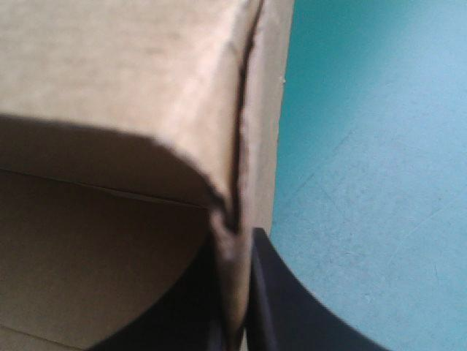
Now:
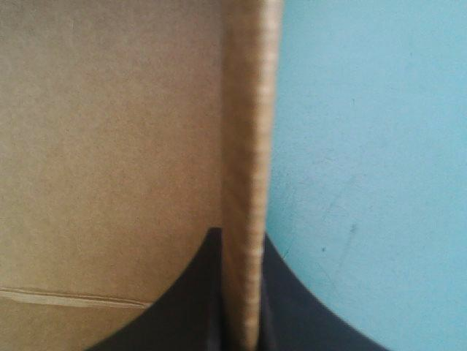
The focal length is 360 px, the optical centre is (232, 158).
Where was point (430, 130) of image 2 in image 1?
out of view
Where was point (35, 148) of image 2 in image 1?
out of view
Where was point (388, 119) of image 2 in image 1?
out of view
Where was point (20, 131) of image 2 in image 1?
out of view
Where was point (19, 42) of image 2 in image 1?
out of view
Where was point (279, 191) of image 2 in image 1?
[457, 255]
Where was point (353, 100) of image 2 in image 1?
out of view
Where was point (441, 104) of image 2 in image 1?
out of view
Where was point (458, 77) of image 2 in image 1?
out of view
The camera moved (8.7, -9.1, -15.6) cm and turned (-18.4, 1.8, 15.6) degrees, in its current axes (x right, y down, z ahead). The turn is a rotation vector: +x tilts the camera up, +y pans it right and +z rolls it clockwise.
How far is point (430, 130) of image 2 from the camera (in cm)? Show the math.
In image 1: out of view, so can't triangulate
Estimated depth ≈ 39.8 cm
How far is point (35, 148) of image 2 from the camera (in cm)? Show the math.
In image 1: out of view, so can't triangulate
Estimated depth ≈ 18.5 cm
